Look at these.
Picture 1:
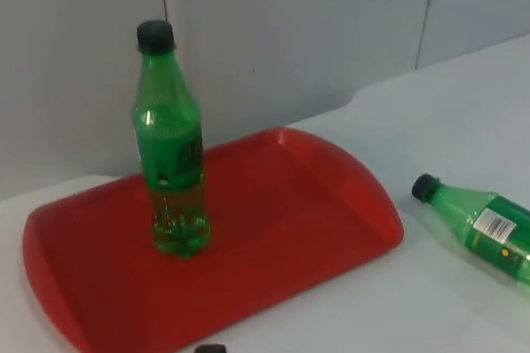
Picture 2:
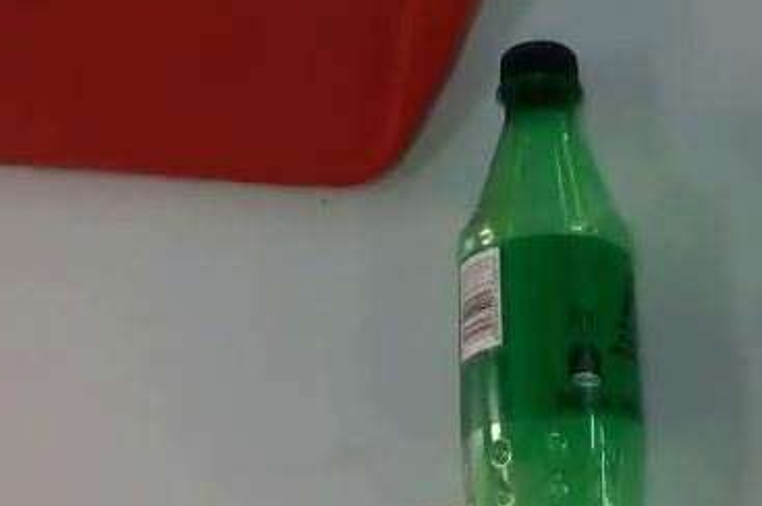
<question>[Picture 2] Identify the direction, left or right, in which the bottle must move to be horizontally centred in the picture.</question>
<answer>Left.</answer>
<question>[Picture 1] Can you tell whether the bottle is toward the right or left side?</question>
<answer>Left.</answer>
